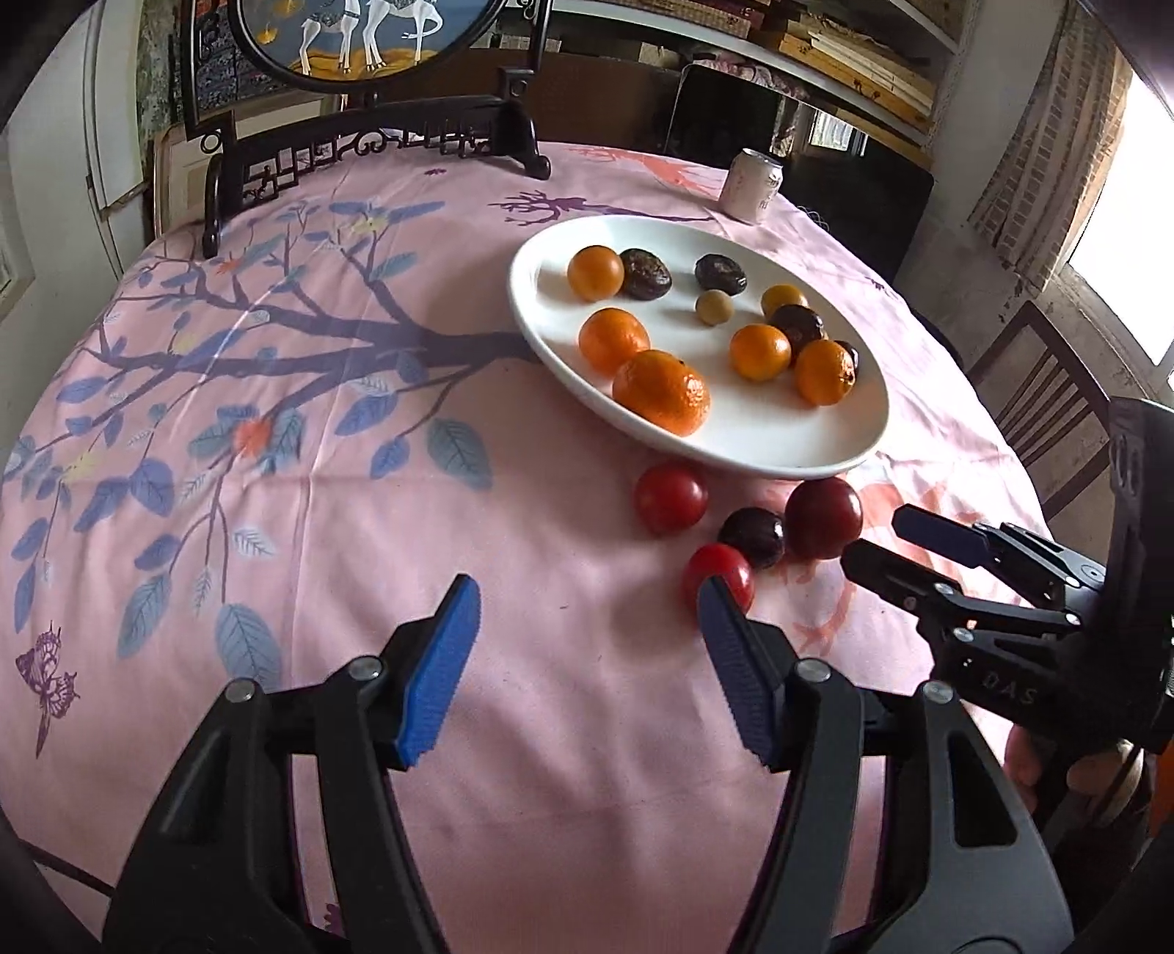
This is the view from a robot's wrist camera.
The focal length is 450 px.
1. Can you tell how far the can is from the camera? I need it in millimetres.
424 millimetres.
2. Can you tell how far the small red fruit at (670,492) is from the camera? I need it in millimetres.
181 millimetres.
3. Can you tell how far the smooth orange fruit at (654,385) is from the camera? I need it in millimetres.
189 millimetres.
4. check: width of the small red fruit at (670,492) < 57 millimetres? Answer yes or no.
Yes.
